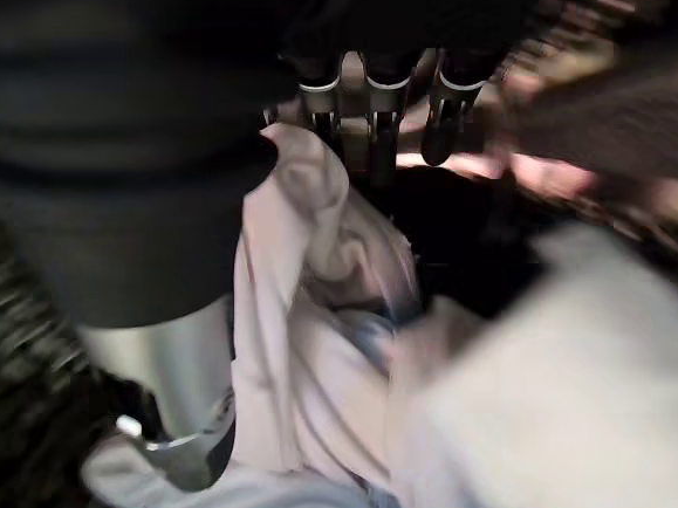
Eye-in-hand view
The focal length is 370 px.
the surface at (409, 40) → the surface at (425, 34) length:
0.003 m.
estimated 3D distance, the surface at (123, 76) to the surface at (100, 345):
0.048 m.
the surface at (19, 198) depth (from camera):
0.048 m.
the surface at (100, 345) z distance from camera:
0.067 m.
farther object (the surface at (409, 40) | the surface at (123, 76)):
The surface at (409, 40).
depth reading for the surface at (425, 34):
0.070 m.
